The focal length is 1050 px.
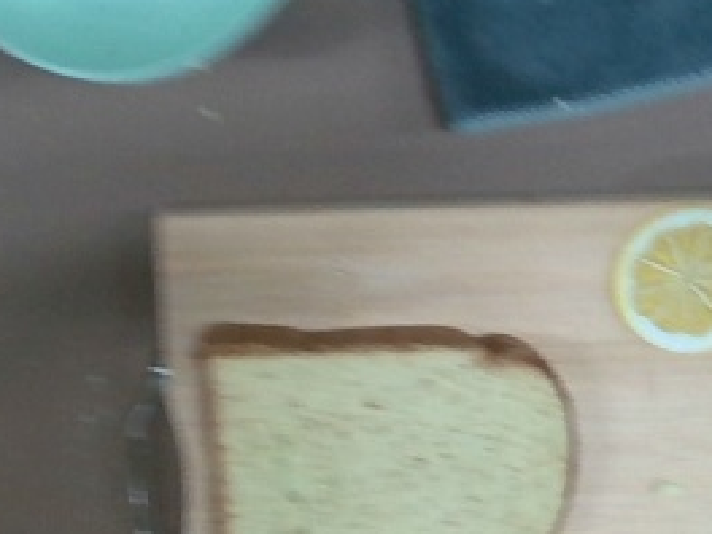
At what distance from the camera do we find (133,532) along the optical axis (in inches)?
17.99

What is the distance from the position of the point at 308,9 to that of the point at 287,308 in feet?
0.385

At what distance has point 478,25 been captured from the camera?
38.7 centimetres

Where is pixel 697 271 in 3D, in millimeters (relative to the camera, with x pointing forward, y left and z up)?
(413, -129, -1)

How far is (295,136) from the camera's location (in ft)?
1.324

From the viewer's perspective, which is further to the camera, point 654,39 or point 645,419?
point 645,419

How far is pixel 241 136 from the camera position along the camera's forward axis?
40.2cm

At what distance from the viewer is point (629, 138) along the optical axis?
409 millimetres

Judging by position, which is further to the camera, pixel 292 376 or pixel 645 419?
pixel 645 419

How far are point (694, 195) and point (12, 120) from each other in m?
0.267

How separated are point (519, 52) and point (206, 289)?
0.151m

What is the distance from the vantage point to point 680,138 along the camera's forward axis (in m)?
0.410

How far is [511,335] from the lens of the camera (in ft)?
1.391

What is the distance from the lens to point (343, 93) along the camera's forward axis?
399 mm

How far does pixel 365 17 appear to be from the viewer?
389mm

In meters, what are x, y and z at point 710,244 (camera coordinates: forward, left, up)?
(0.409, -0.133, 0.009)

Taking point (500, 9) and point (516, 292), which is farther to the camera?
point (516, 292)

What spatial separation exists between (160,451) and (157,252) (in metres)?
0.091

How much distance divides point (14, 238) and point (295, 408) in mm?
132

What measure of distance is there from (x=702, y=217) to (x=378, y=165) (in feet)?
0.402

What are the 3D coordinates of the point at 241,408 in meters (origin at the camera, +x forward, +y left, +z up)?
(0.412, 0.046, -0.055)
